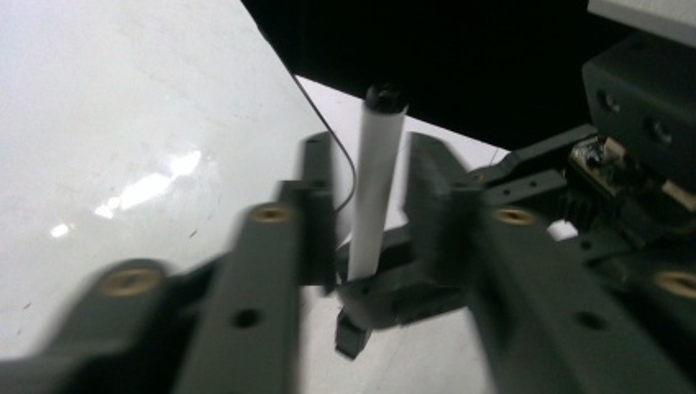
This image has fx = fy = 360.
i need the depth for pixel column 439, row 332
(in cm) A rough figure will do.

24 centimetres

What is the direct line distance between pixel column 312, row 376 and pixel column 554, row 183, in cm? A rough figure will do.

16 centimetres

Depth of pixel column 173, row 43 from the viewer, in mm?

221 millimetres

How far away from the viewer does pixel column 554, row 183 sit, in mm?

128 millimetres

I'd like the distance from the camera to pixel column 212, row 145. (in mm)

217 millimetres

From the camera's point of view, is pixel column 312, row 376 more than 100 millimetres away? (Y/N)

Y

